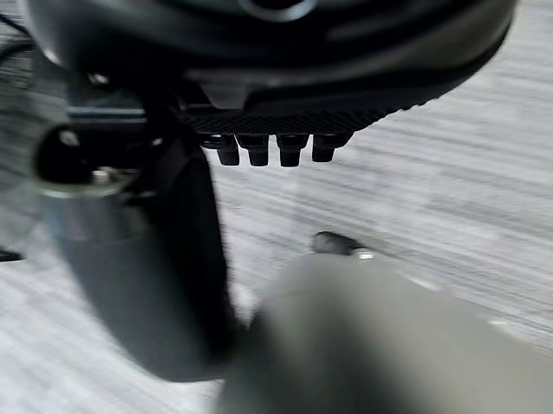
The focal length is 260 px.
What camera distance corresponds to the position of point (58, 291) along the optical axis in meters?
0.827

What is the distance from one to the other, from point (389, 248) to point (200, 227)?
0.561 m

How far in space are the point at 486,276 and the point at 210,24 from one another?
0.651m

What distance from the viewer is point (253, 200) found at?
2.133 feet

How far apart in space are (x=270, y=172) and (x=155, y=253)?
581mm

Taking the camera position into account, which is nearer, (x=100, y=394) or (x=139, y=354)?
(x=139, y=354)

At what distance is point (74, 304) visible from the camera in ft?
2.621

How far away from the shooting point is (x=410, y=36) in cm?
7.3

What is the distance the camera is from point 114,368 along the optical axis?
0.733 m

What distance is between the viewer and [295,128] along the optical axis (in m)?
0.102

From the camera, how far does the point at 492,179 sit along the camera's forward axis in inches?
20.47

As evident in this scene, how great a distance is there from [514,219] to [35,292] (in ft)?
4.385

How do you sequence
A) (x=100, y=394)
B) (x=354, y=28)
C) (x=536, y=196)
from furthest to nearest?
1. (x=100, y=394)
2. (x=536, y=196)
3. (x=354, y=28)

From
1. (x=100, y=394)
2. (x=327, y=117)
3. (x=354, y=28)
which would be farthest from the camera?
(x=100, y=394)

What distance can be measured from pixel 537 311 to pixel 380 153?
0.426 meters

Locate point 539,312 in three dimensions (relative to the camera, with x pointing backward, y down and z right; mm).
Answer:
(-486, 187, 500)

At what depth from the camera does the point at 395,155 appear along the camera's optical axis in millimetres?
567

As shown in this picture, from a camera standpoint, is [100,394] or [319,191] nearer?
[319,191]

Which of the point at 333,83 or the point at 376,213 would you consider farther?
the point at 376,213

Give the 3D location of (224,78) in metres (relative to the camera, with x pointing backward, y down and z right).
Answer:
(-0.069, -0.036, -0.013)

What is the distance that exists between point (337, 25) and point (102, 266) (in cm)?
8.9

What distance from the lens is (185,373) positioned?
7.9 cm

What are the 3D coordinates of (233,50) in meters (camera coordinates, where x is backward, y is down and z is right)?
(-0.062, -0.039, -0.010)
